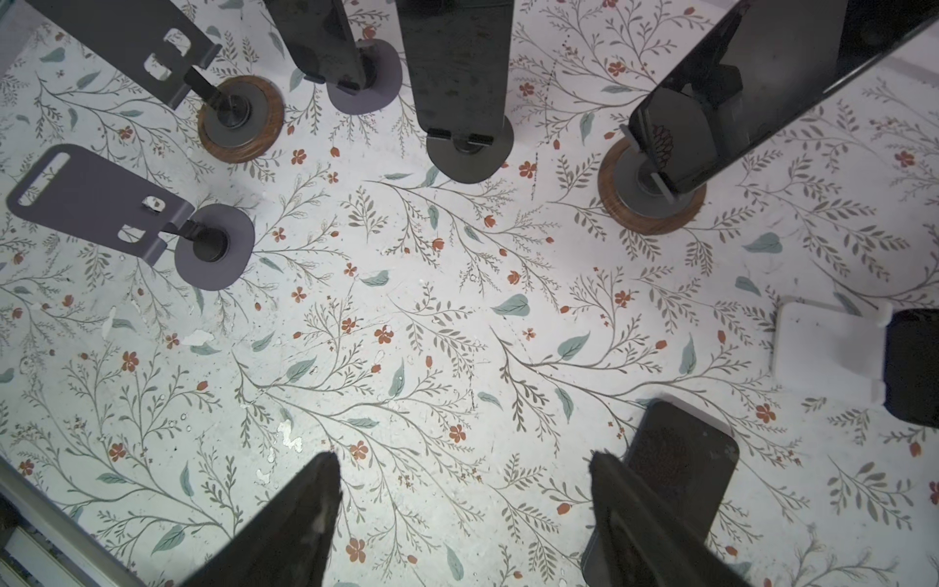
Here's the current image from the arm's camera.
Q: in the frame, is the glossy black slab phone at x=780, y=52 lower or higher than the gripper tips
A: Higher
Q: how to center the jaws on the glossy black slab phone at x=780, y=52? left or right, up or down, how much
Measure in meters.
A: 0.178 m right, 0.114 m up
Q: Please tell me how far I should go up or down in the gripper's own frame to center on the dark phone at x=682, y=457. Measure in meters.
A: 0.143 m down
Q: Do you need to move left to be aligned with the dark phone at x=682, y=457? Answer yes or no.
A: No
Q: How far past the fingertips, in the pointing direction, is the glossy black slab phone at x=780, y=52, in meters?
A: 0.154 m
